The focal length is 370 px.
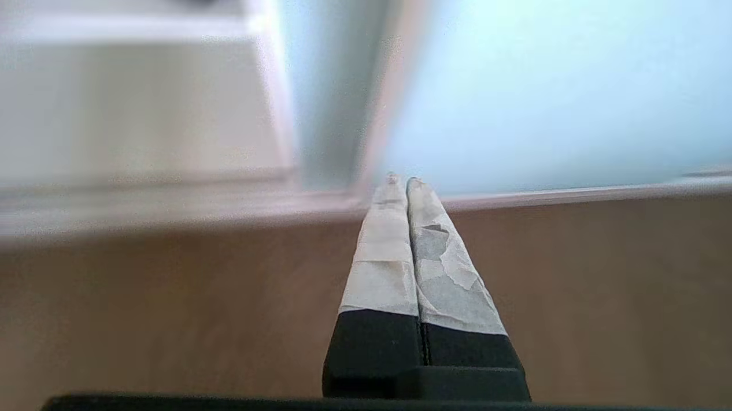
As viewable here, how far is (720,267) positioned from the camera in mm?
1012

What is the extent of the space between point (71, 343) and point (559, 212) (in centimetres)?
120.8

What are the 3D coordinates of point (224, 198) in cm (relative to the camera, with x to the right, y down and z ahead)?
(-32.2, -1.5, 85.3)

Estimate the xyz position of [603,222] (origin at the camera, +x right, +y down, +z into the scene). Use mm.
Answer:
(648, 47, 1007)

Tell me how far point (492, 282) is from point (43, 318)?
102.1cm

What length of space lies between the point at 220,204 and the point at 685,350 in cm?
119.8

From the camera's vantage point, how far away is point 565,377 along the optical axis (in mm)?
879

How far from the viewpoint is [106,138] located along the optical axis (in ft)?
2.84

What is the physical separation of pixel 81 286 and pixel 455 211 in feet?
2.92

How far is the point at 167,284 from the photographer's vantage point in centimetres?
84.9

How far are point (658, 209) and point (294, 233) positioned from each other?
1016 mm

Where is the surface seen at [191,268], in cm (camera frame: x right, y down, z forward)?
(-40.6, 14.6, 86.6)

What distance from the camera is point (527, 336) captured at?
0.90m

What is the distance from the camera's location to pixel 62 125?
2.833 feet

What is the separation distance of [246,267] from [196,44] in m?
0.58

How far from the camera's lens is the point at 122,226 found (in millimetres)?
813

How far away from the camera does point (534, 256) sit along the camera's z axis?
0.96 m

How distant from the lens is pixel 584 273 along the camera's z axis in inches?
37.98
